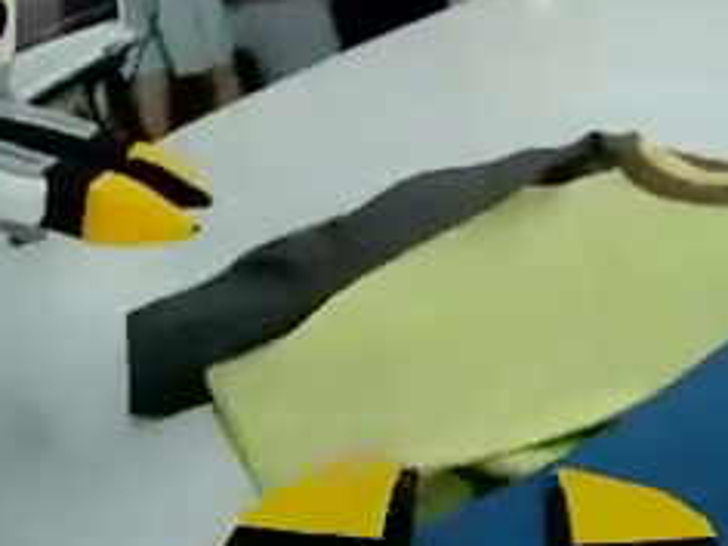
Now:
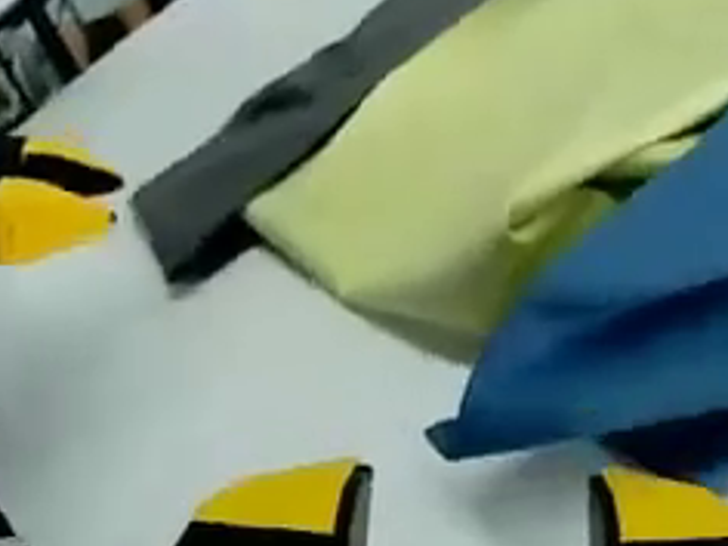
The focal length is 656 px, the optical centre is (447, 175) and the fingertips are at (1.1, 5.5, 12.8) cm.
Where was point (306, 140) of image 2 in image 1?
[275, 320]
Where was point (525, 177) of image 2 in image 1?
[427, 441]
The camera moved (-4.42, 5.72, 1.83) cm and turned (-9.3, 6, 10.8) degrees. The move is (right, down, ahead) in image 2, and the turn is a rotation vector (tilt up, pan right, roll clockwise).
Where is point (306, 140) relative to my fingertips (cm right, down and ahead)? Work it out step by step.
Match in image 1: (275, 320)
Lens distortion: too large to triangulate
Depth ≈ 29.9 cm
Right of the camera = (x - centre x) * depth / focal length = (306 - 447) * 29.9 / 656 = -6.4 cm
Down from the camera = (y - centre y) * depth / focal length = (140 - 175) * 29.9 / 656 = -1.6 cm
Offset = (right, down, depth) - fingertips = (-6.4, -1.6, 29.9) - (1.1, 5.5, 12.8) = (-7.5, -7.1, 17.1) cm
If I closed now, would that point be between the fingertips? no
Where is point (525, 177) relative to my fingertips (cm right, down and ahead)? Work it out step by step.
Match in image 1: (427, 441)
Lens distortion: too large to triangulate
Depth ≈ 17.7 cm
Right of the camera = (x - centre x) * depth / focal length = (525 - 447) * 17.7 / 656 = 2.1 cm
Down from the camera = (y - centre y) * depth / focal length = (177 - 175) * 17.7 / 656 = 0.1 cm
Offset = (right, down, depth) - fingertips = (2.1, 0.1, 17.7) - (1.1, 5.5, 12.8) = (1.0, -5.4, 4.9) cm
If I closed now, would that point be between the fingertips? no
